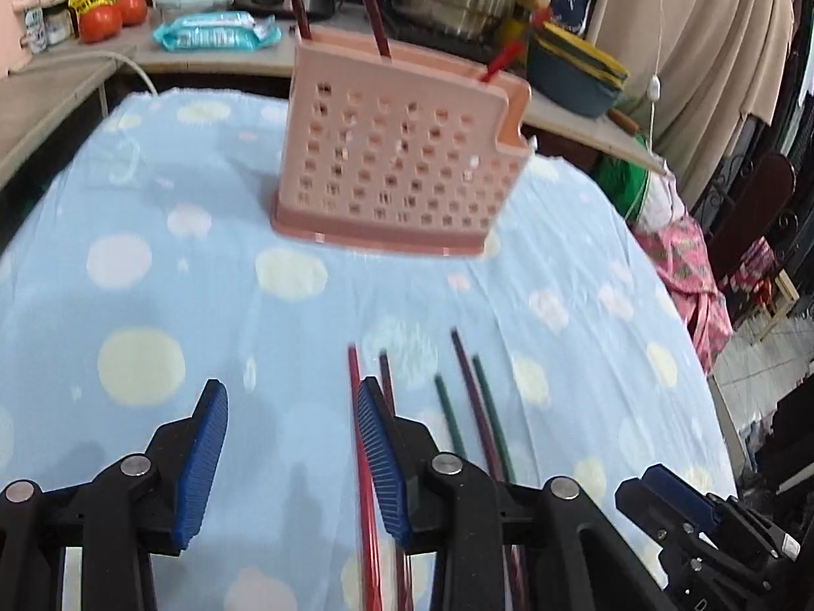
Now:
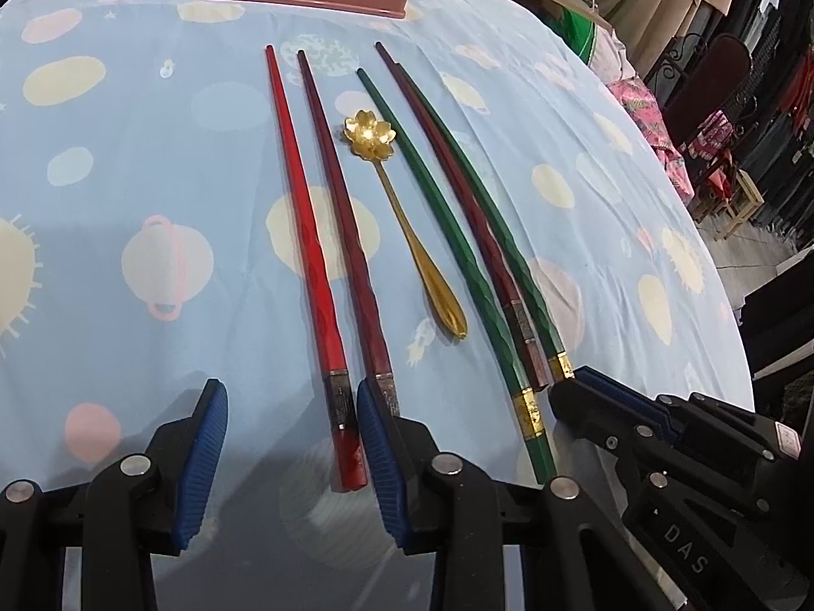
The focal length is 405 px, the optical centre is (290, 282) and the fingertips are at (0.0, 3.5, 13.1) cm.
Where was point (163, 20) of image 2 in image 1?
[241, 287]
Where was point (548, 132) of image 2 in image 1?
[599, 406]
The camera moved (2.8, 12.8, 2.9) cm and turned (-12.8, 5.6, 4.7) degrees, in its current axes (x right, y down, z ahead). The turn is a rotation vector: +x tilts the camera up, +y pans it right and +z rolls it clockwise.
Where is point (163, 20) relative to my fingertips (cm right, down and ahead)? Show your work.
Match in image 1: (241, 287)
Lens distortion: too large to triangulate
Depth: about 22.8 cm
Right of the camera: about -8.8 cm
Down from the camera: about -18.2 cm
From the fingertips = (right, down, depth) - fingertips = (-8.8, -18.2, 22.8) - (0.0, 3.5, 13.1) = (-8.8, -21.7, 9.7) cm
Between the fingers? no
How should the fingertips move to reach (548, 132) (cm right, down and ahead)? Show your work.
Match in image 1: (599, 406)
Lens distortion: too large to triangulate
Depth: about 23.5 cm
Right of the camera: about 18.6 cm
Down from the camera: about -10.8 cm
From the fingertips = (right, down, depth) - fingertips = (18.6, -10.8, 23.5) - (0.0, 3.5, 13.1) = (18.6, -14.3, 10.4) cm
Between the fingers? no
